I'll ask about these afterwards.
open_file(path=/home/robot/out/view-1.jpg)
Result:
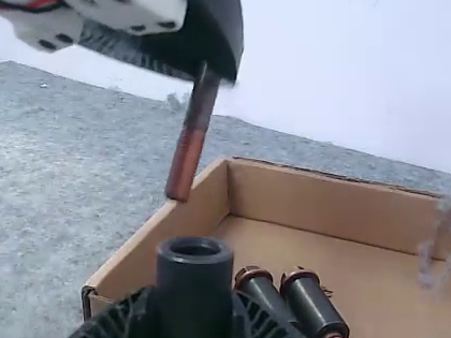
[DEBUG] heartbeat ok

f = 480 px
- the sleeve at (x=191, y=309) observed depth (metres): 0.11
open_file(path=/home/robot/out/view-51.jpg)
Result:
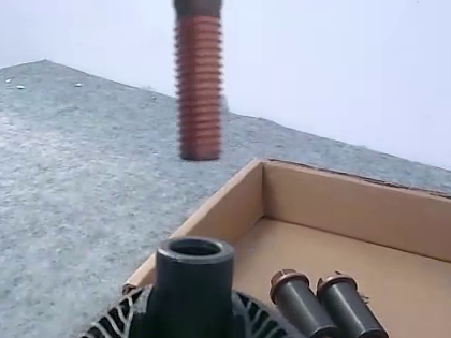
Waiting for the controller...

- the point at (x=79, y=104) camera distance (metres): 0.55
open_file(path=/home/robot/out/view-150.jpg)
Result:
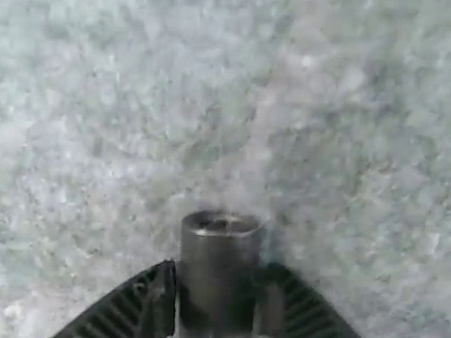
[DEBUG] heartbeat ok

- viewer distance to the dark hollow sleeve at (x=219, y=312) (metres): 0.11
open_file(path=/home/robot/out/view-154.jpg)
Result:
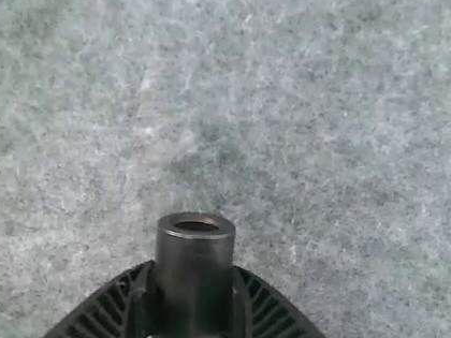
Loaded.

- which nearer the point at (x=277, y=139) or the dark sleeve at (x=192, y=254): dark sleeve at (x=192, y=254)
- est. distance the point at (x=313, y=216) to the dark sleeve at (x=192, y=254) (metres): 0.05
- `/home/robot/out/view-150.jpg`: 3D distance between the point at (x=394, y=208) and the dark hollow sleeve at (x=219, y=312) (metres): 0.05
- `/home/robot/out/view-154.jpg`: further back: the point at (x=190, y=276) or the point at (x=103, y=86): point at (x=103, y=86)
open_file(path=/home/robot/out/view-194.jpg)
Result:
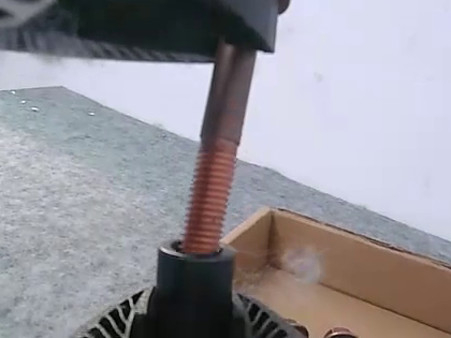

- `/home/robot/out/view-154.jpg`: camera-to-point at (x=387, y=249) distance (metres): 0.15
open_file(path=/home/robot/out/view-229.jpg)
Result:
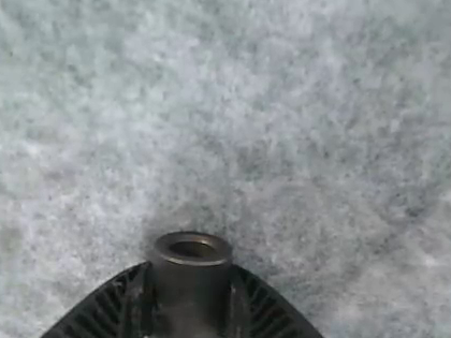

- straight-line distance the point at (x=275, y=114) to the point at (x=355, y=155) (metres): 0.02
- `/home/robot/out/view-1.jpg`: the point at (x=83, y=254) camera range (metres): 0.29
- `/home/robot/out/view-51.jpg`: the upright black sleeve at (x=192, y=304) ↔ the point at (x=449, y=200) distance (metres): 0.23
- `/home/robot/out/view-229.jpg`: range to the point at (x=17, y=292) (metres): 0.12
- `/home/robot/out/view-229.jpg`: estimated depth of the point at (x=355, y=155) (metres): 0.11
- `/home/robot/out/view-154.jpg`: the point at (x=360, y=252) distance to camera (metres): 0.15
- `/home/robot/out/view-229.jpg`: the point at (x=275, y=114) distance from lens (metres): 0.11
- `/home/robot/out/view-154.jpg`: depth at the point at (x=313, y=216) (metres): 0.15
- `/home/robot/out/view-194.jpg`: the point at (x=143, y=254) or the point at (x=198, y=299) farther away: point at (x=143, y=254)
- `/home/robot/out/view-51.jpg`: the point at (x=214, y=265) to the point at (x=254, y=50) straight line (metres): 0.45
